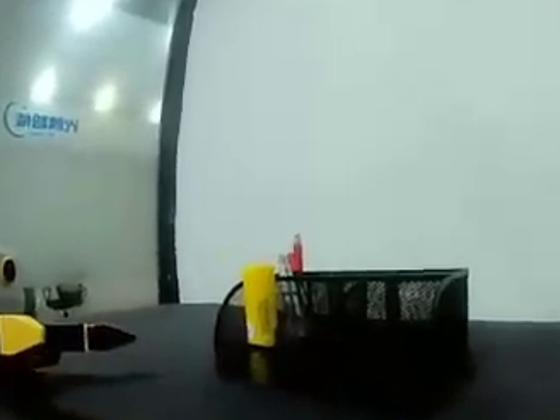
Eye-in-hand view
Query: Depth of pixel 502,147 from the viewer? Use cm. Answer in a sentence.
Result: Its depth is about 52.5 centimeters.
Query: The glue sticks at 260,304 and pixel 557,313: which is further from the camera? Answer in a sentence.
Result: It would be pixel 557,313.
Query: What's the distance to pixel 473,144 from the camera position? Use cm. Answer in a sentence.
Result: Pixel 473,144 sits about 56.0 centimeters away.
